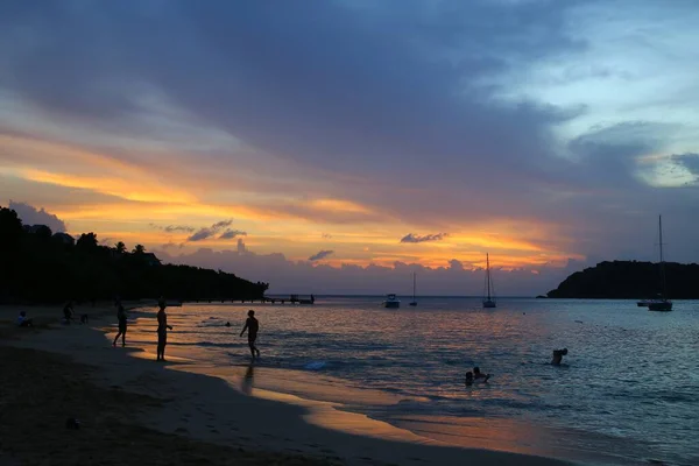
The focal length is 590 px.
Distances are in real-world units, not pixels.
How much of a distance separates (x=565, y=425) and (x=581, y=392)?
25.0ft

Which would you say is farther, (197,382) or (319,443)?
(197,382)

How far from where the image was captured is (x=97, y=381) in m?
16.7

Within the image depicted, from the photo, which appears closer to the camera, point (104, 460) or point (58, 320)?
point (104, 460)

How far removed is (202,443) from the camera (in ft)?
32.9

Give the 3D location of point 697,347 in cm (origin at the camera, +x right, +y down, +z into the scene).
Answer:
(2913, 961, 4903)

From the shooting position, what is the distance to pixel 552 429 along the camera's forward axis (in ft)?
50.0

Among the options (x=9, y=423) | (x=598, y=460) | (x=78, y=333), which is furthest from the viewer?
(x=78, y=333)

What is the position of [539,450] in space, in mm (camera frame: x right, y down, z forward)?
(4062, 4634, 12484)

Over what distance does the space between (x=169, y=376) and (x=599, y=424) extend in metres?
13.2

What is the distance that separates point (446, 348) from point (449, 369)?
12.8m

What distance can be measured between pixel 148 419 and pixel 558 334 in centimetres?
5760

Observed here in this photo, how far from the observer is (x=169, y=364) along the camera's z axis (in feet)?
78.0

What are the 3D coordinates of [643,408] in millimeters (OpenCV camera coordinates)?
(9673, 5765, 19250)

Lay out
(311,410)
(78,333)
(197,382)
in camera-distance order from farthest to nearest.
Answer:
1. (78,333)
2. (197,382)
3. (311,410)

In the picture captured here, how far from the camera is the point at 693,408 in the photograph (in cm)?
1941

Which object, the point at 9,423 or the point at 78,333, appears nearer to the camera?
the point at 9,423

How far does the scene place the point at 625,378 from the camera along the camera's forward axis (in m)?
27.5

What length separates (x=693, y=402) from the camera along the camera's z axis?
2066 centimetres

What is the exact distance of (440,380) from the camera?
24438mm

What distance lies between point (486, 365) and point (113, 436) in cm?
2459

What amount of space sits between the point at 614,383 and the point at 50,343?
27.0m

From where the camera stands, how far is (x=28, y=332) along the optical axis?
116ft
